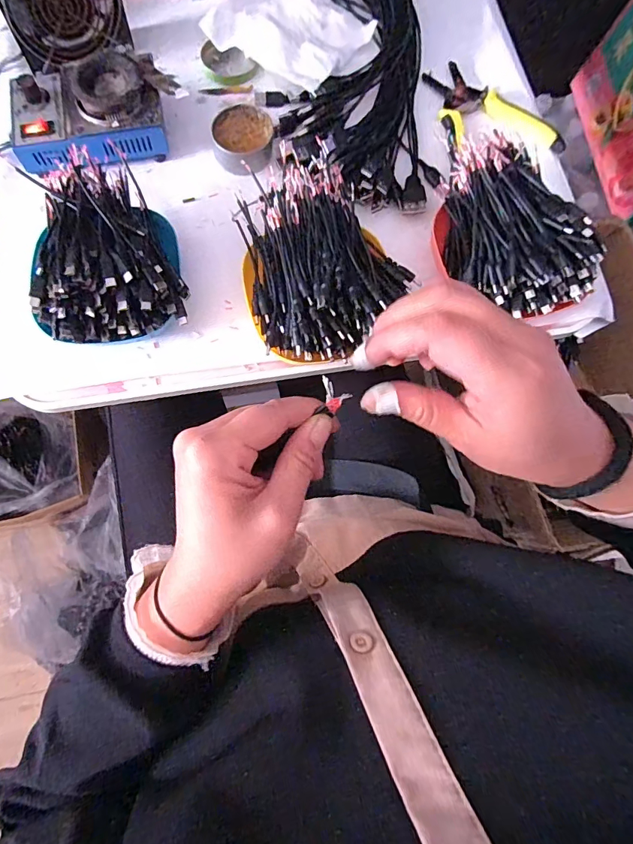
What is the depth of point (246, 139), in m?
0.43
